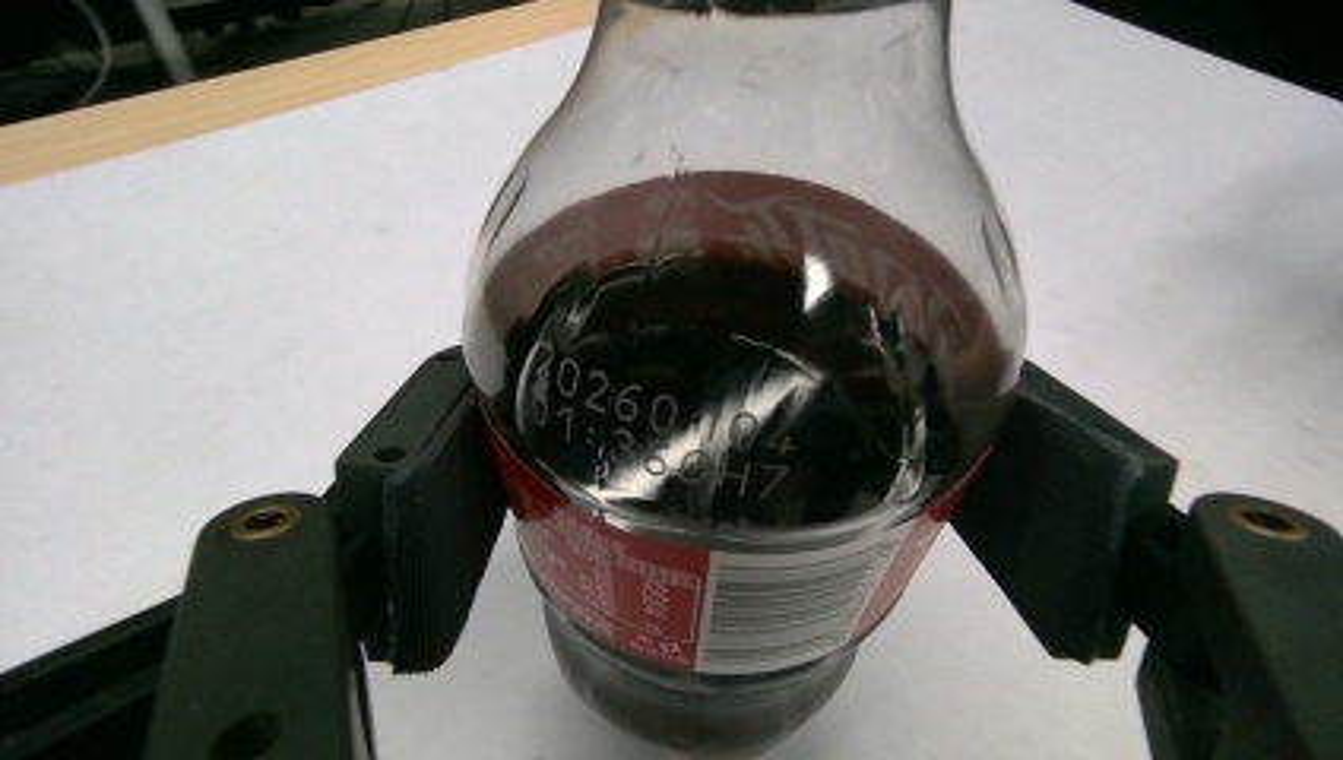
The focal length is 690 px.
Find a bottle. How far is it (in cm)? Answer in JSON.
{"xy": [749, 324], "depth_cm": 6.8}
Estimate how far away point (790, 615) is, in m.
0.079
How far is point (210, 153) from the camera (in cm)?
29.7
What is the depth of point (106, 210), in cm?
26.8
